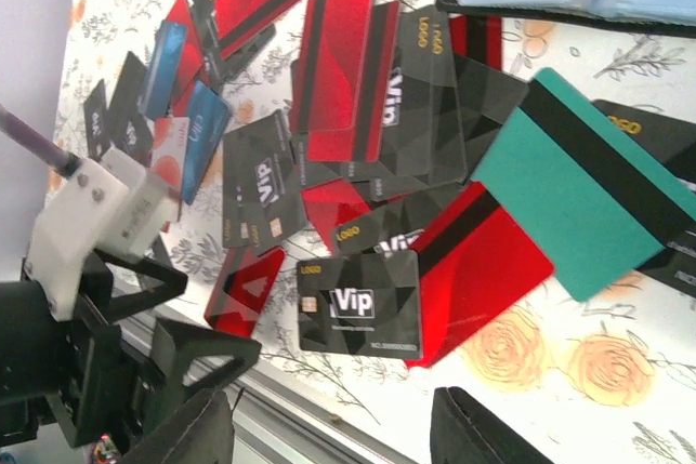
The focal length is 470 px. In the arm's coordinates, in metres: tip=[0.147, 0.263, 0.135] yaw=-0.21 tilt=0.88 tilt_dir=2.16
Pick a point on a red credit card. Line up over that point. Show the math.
Red credit card: pixel (483, 264)
Where the gripper would land: (545, 359)
Error right in the image ~ -0.024 m
Error up in the image ~ 0.041 m
Image right, in the arm's axes = (cos(yaw), sin(yaw)) = (cos(-0.21), sin(-0.21)) = (0.978, -0.208)
Image up, in the arm's axes = (-sin(yaw), cos(yaw)) = (0.208, 0.978)
Move = error right * image right + error up * image up = -0.024 * (0.978, -0.208) + 0.041 * (0.208, 0.978) = (-0.015, 0.045) m
Goal = tip + move = (0.147, 0.263) + (-0.015, 0.045) = (0.132, 0.308) m
Distance to move = sqrt((-0.015)**2 + 0.045**2) = 0.047 m
Lined up before the move (within 0.02 m)? 0.047 >= 0.02, so no
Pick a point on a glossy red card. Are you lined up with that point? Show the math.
Glossy red card: pixel (337, 21)
Where the gripper would land: (545, 359)
Error right in the image ~ -0.103 m
Error up in the image ~ 0.191 m
Image right, in the arm's axes = (cos(yaw), sin(yaw)) = (cos(-0.21), sin(-0.21)) = (0.978, -0.208)
Image up, in the arm's axes = (-sin(yaw), cos(yaw)) = (0.208, 0.978)
Move = error right * image right + error up * image up = -0.103 * (0.978, -0.208) + 0.191 * (0.208, 0.978) = (-0.061, 0.208) m
Goal = tip + move = (0.147, 0.263) + (-0.061, 0.208) = (0.086, 0.471) m
Distance to move = sqrt((-0.061)**2 + 0.208**2) = 0.217 m
Lined up (within 0.02 m)? 0.217 >= 0.02, so no
